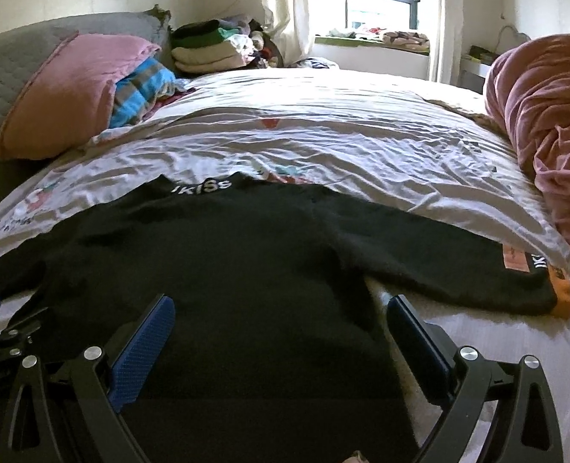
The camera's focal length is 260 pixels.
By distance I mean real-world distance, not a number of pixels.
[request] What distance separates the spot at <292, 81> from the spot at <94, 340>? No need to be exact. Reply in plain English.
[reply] Around 121 centimeters.
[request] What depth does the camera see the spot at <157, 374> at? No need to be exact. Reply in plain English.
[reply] Its depth is about 17 centimeters.
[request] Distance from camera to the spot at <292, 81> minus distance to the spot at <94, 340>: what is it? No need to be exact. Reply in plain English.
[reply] The gap is 89 centimeters.
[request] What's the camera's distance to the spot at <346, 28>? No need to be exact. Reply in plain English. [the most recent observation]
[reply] Roughly 242 centimeters.
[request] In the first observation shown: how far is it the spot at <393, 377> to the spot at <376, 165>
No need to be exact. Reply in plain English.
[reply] The distance is about 35 centimeters.
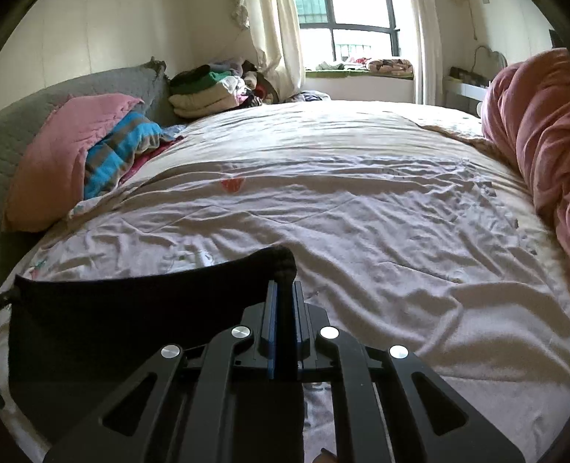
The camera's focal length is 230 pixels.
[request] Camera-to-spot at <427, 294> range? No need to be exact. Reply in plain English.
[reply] 19 centimeters, roughly.
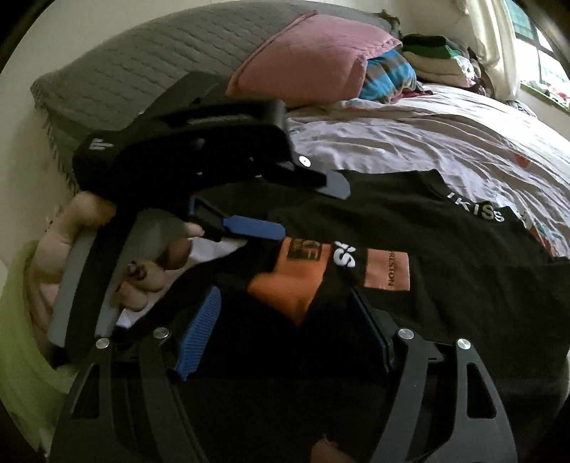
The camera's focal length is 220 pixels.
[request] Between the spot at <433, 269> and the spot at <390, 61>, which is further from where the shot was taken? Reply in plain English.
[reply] It's the spot at <390, 61>.
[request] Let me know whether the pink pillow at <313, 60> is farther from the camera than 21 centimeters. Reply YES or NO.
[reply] YES
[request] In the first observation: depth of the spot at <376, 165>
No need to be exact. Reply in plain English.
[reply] The spot at <376, 165> sits about 42 centimeters away.
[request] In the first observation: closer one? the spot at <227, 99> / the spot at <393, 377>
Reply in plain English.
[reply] The spot at <393, 377>, by the look of it.
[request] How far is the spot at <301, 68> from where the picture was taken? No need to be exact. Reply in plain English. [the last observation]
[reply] Estimated at 51 centimeters.
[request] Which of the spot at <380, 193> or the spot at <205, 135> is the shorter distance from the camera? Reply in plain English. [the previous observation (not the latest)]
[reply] That's the spot at <380, 193>.
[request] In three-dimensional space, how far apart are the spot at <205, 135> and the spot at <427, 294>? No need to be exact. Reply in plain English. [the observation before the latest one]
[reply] Roughly 99 centimeters in a straight line.
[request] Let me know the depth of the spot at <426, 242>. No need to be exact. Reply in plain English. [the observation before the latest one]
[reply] Looks like 25 centimeters.
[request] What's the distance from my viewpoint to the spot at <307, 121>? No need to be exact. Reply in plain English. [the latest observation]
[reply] Somewhere near 53 centimeters.
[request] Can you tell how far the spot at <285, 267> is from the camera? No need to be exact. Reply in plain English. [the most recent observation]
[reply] It's 19 centimeters away.
